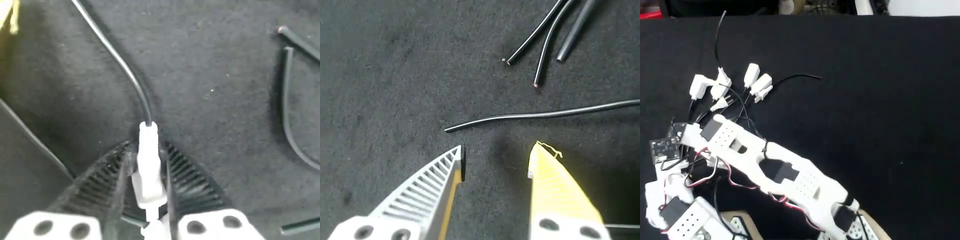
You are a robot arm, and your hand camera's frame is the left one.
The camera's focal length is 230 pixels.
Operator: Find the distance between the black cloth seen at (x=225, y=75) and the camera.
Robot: Around 11.1 cm.
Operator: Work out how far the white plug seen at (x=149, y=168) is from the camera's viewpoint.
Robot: About 11.4 cm.
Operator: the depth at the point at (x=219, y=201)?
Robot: Roughly 8.8 cm from the viewpoint.
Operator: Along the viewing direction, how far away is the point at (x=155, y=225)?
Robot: Depth: 12.4 cm.
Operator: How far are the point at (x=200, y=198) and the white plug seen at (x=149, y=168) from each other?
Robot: Looks like 3.3 cm.
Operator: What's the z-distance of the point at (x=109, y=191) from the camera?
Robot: 9.2 cm or so.
